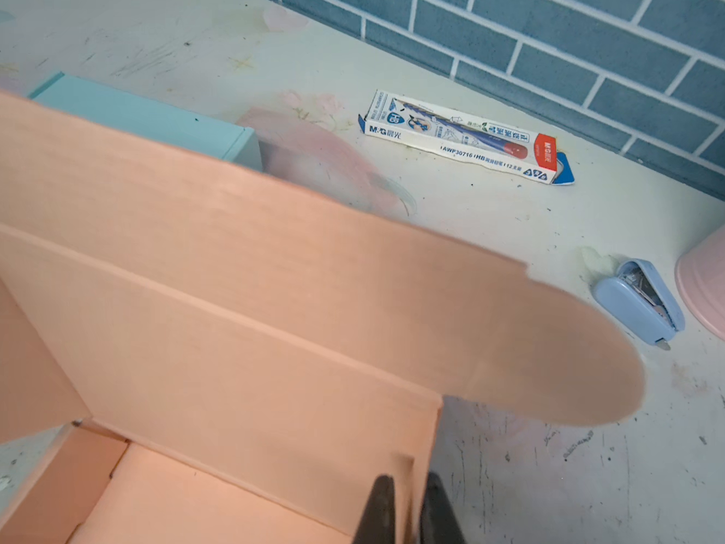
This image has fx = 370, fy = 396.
Is the end effector's horizontal position to the left of the teal box at pixel (x=107, y=106)? No
If only the gripper can move, must it move right to line up with the pen carton at pixel (x=467, y=138)? Yes
